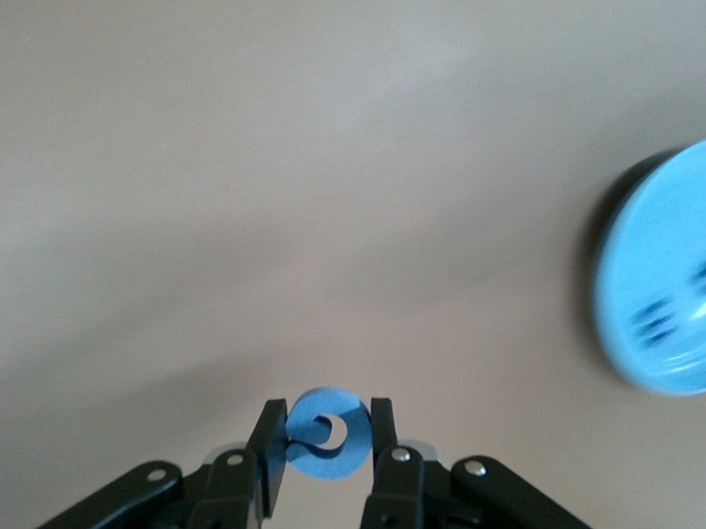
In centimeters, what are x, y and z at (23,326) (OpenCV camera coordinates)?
(-18.8, 3.4, 24.0)

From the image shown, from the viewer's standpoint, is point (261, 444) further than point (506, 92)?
No

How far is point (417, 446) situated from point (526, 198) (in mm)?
191

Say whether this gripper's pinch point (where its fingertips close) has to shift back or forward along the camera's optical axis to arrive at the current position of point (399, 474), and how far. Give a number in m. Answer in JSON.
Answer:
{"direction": "back", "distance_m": 0.056}

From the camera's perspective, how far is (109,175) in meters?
0.236

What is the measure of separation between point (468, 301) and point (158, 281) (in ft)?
0.670

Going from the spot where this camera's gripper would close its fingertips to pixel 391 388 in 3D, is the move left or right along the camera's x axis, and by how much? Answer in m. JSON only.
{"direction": "right", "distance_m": 0.036}

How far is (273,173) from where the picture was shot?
0.841 feet

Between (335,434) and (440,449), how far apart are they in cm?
14.6

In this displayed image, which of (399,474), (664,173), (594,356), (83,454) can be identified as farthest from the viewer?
(594,356)

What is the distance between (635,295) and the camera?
33.0 cm

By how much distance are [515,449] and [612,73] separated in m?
0.289

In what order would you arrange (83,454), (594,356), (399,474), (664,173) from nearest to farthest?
1. (399,474)
2. (83,454)
3. (664,173)
4. (594,356)

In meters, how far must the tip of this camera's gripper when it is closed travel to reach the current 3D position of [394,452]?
0.052

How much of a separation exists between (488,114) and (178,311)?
23.4cm

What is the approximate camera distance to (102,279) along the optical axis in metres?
0.245

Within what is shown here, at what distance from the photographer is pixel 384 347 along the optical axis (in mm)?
295

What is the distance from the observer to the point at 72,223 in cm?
23.6

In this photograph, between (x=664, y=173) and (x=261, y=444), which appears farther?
(x=664, y=173)

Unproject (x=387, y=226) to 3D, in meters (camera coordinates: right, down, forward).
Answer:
(0.021, -0.026, 0.279)

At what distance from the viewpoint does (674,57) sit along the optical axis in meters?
0.305

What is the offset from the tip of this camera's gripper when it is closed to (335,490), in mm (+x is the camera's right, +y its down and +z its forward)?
(-3, 103, 144)

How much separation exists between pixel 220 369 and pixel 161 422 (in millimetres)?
50

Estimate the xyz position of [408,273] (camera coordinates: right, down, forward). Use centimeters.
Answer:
(3.6, 0.5, 28.9)

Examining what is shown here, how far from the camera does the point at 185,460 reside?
0.908 feet

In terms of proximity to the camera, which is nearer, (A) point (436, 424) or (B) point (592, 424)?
(A) point (436, 424)

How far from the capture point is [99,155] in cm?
23.3
